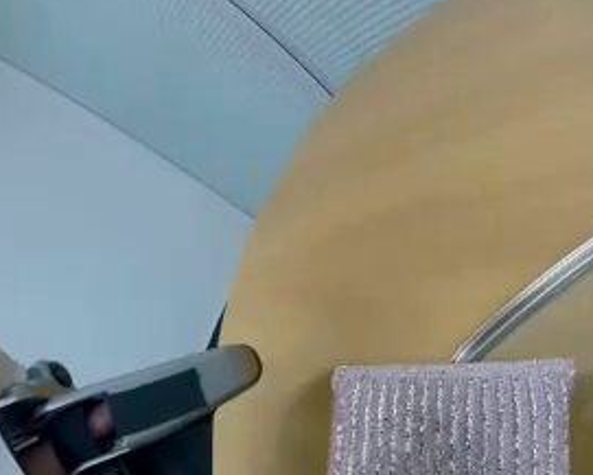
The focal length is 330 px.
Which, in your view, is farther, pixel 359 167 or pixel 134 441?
pixel 359 167

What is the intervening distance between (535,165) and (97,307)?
72.54 inches

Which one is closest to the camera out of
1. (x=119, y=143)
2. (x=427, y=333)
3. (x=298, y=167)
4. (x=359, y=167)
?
(x=427, y=333)

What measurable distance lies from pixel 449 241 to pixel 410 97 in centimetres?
23.7

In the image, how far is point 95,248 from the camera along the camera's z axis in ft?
5.16

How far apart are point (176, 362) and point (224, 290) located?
1.79 m

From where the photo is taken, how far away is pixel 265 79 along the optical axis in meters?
1.03

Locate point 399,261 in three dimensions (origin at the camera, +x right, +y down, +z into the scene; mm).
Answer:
(77, 16, 243)

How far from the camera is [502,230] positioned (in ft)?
0.62

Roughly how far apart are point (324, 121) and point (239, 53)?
58.7cm

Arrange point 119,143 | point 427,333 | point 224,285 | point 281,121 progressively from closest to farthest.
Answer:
point 427,333
point 281,121
point 119,143
point 224,285

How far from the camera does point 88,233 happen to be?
155.9cm

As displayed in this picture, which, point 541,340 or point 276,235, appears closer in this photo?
point 541,340

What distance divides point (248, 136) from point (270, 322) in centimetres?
110.2

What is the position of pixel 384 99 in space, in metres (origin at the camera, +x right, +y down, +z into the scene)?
(0.108, -0.183, 0.431)

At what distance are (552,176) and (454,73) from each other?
0.704 ft

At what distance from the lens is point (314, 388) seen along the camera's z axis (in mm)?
236

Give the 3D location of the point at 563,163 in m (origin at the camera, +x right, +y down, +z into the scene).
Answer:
(0.167, -0.060, 0.182)

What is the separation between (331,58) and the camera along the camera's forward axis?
0.88m

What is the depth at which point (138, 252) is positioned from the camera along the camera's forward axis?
5.484 feet

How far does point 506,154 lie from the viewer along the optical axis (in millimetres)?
223

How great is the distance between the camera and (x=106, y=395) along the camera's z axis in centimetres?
13.7

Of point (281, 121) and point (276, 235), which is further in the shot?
point (281, 121)
